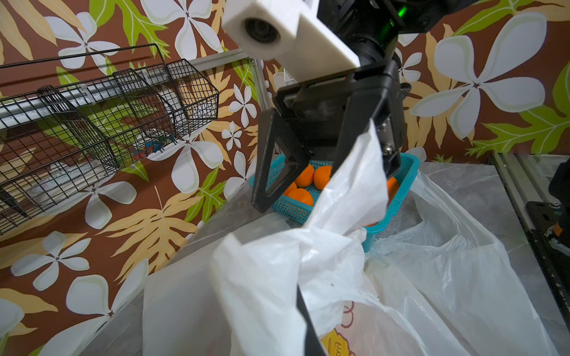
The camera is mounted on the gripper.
1. Along the line the hand is pointing, how far ahead of the fingertips does the crinkled white plastic bag @ (446, 258) lie (centimeters)?
14.9
2. How far should you strafe to line up with the crinkled white plastic bag @ (446, 258) (centimeters)? Use signs: + is right.
24.1
